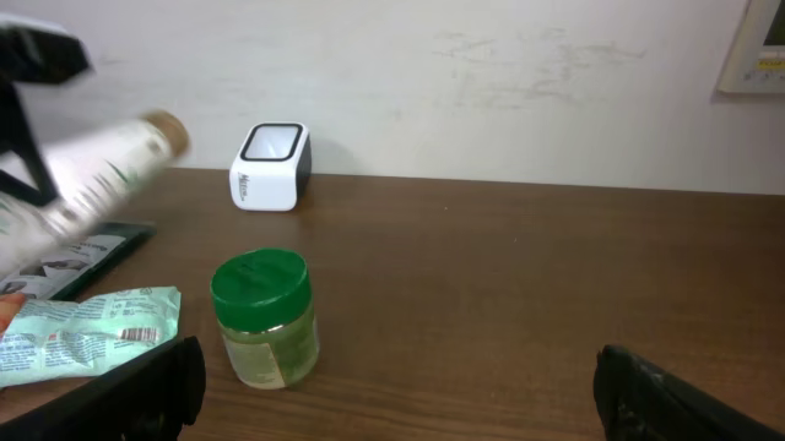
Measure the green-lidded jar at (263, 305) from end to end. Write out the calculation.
Actual size ≈ 9.9 cm
Edge pixels: (254, 251), (277, 388)
Size in the image = √((277 - 254)² + (388 - 251)²) = 139 px
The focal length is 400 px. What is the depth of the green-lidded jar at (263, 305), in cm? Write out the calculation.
Depth = focal length × actual size / size in the image = 400 × 9.9 / 139 = 28.5 cm
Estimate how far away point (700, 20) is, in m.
0.485
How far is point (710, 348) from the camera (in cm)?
32.0
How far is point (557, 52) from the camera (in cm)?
52.6
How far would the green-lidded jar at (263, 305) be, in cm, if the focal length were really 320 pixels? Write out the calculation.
Depth = focal length × actual size / size in the image = 320 × 9.9 / 139 = 22.8 cm
